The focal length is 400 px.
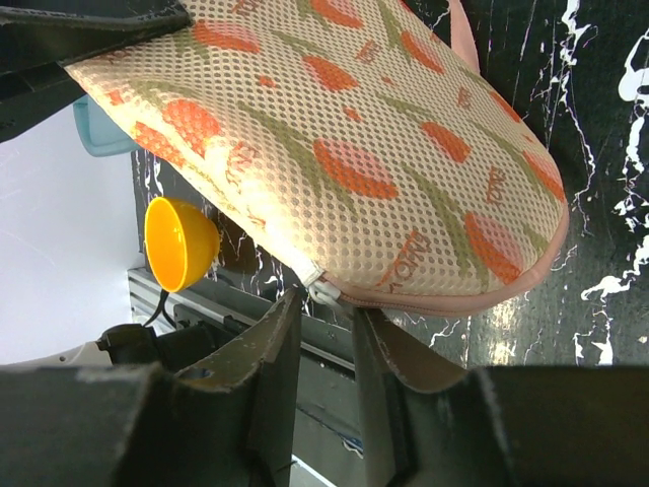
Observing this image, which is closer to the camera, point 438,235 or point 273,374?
point 273,374

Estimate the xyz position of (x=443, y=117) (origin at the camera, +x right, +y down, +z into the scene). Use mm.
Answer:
(48, -55, 166)

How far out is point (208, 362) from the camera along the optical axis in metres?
0.082

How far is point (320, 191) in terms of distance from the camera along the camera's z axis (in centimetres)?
12.2

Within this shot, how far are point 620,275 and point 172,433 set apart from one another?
0.763 feet

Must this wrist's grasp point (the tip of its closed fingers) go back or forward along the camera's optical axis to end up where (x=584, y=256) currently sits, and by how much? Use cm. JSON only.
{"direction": "forward", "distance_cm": 6.3}

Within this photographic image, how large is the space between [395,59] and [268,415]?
0.161 meters

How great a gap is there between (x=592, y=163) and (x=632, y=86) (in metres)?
0.038

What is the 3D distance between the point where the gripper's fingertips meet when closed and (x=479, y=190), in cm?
7.2

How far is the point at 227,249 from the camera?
1.546ft

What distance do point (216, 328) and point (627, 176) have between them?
445mm

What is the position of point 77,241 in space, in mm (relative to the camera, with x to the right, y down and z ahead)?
(-428, -10, 671)

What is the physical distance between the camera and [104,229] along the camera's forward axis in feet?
2.292

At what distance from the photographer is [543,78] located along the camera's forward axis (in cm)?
21.5

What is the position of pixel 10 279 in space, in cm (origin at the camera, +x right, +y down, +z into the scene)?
(-49.7, 5.0, 61.4)

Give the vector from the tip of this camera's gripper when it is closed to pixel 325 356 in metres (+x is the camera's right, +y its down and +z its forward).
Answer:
(-0.002, 0.085, 0.231)

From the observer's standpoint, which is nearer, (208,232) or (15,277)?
(208,232)

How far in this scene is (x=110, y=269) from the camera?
717 millimetres

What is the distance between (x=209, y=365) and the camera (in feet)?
0.262

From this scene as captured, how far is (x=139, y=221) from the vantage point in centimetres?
66.5

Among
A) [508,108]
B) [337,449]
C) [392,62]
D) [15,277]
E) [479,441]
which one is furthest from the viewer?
[15,277]

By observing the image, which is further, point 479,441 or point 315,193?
point 315,193

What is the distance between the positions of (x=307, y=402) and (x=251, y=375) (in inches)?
13.88

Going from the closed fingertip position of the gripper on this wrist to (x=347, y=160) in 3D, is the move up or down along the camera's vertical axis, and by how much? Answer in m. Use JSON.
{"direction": "up", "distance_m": 0.048}

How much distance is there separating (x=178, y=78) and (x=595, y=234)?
211 millimetres

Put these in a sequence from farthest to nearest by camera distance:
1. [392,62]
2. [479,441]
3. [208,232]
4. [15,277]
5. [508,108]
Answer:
[15,277], [208,232], [508,108], [392,62], [479,441]

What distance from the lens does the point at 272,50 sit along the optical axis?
0.485 ft
